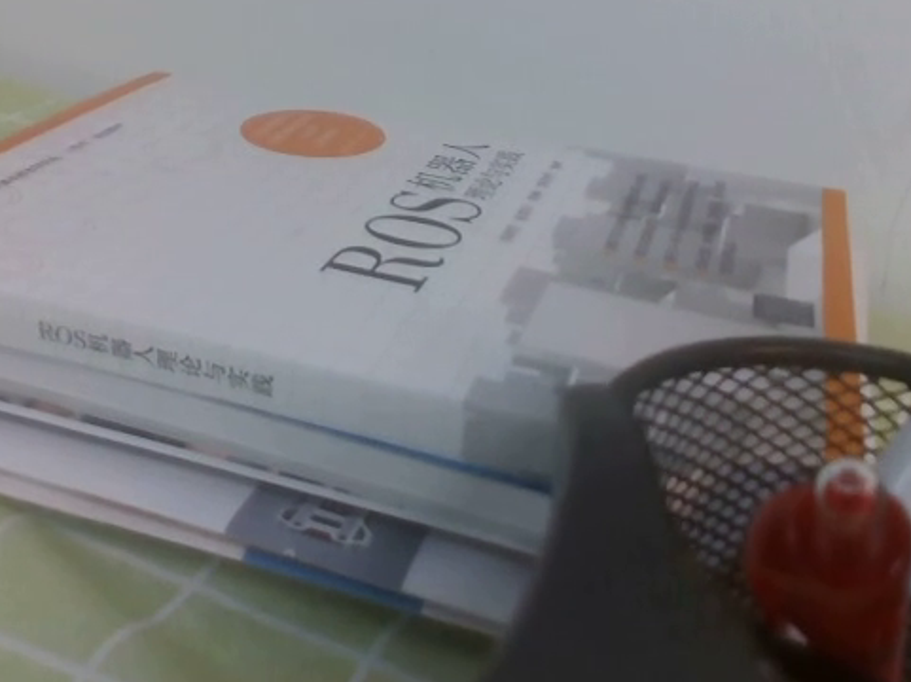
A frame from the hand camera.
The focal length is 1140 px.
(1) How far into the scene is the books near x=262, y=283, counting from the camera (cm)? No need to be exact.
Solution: 29 centimetres.
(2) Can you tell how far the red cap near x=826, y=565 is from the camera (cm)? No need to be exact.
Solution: 11 centimetres.
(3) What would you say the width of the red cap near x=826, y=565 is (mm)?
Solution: 16 millimetres.
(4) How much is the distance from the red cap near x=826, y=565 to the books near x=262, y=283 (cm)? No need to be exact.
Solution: 20 centimetres.
